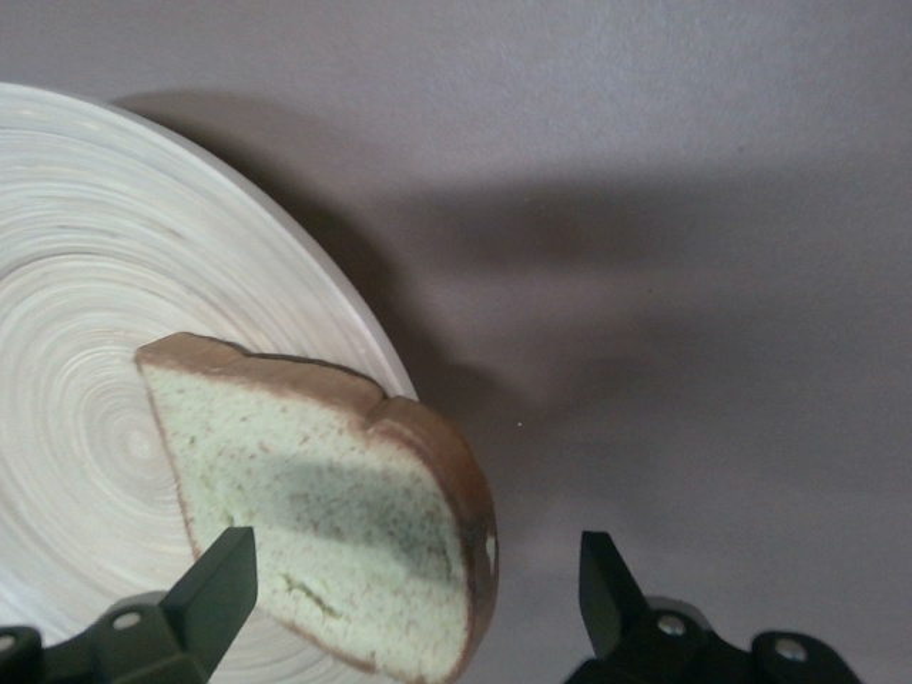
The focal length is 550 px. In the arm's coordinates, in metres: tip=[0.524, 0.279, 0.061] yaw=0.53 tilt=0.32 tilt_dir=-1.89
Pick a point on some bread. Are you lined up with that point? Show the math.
Bread: at (362, 495)
Spot straight below the gripper: (423, 544)
Offset right in the picture ≈ -0.021 m
Offset up in the picture ≈ 0.012 m
Picture right, in the arm's axes = (cos(yaw), sin(yaw)) = (cos(0.53), sin(0.53)) = (0.863, 0.506)
Picture up, in the arm's axes = (-sin(yaw), cos(yaw)) = (-0.506, 0.863)
Move = offset right · picture right + offset up · picture up = -0.021 · (0.863, 0.506) + 0.012 · (-0.506, 0.863) = (-0.024, 0.000) m
Target = tip + move = (0.524, 0.279) + (-0.024, 0.000) = (0.500, 0.279) m
Length of the move = √((-0.024)² + 0.000²) = 0.024 m
Lined up (within 0.02 m)? 0.024 ≥ 0.02, so no
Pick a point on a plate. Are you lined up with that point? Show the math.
Plate: at (137, 241)
Spot straight below the gripper: (423, 544)
Offset right in the picture ≈ -0.121 m
Offset up in the picture ≈ 0.082 m
Picture right, in the arm's axes = (cos(yaw), sin(yaw)) = (cos(0.53), sin(0.53)) = (0.863, 0.506)
Picture up, in the arm's axes = (-sin(yaw), cos(yaw)) = (-0.506, 0.863)
Move = offset right · picture right + offset up · picture up = -0.121 · (0.863, 0.506) + 0.082 · (-0.506, 0.863) = (-0.146, 0.010) m
Target = tip + move = (0.524, 0.279) + (-0.146, 0.010) = (0.378, 0.289) m
Length of the move = √((-0.146)² + 0.010²) = 0.146 m
Lined up (within 0.02 m)? 0.146 ≥ 0.02, so no
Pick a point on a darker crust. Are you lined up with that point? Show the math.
Darker crust: at (401, 419)
Spot straight below the gripper: (423, 544)
Offset right in the picture ≈ -0.008 m
Offset up in the picture ≈ 0.038 m
Picture right, in the arm's axes = (cos(yaw), sin(yaw)) = (cos(0.53), sin(0.53)) = (0.863, 0.506)
Picture up, in the arm's axes = (-sin(yaw), cos(yaw)) = (-0.506, 0.863)
Move = offset right · picture right + offset up · picture up = -0.008 · (0.863, 0.506) + 0.038 · (-0.506, 0.863) = (-0.026, 0.029) m
Target = tip + move = (0.524, 0.279) + (-0.026, 0.029) = (0.498, 0.308) m
Length of the move = √((-0.026)² + 0.029²) = 0.039 m
Lined up (within 0.02 m)? 0.039 ≥ 0.02, so no
